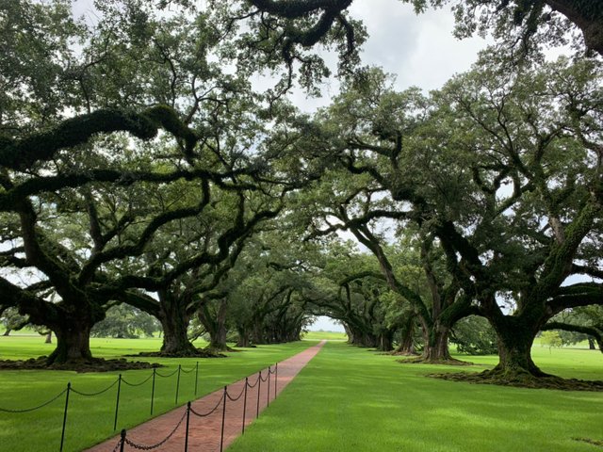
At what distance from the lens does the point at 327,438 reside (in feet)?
25.3

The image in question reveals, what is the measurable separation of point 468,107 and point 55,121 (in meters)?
14.8

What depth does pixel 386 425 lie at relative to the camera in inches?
354

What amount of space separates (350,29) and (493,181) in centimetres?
1571

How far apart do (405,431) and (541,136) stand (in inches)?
556

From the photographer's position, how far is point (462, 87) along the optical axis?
17453 mm

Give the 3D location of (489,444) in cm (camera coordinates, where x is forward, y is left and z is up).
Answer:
(762, -334, -389)

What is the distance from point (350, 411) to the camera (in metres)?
10.3

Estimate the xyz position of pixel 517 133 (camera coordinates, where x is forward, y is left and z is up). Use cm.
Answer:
(1792, -903, 388)

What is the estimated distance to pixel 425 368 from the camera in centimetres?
2461

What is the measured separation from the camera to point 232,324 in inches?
2096

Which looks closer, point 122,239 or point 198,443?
point 198,443

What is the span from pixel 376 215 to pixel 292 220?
15.4 feet

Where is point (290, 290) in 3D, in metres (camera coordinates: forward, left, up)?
(53.97, 1.36, -8.12)

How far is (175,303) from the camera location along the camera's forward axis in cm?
3083

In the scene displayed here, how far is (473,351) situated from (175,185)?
39007 mm

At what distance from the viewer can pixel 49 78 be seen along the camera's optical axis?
1120 centimetres

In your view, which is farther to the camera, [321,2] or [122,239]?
[122,239]

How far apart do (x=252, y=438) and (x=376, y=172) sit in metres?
16.0

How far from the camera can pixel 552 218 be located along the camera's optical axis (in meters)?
16.9

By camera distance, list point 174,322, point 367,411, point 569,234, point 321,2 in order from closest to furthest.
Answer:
1. point 321,2
2. point 367,411
3. point 569,234
4. point 174,322

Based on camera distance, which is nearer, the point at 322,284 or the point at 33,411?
the point at 33,411

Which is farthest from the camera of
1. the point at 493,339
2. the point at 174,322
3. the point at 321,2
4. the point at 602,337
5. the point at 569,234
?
the point at 493,339
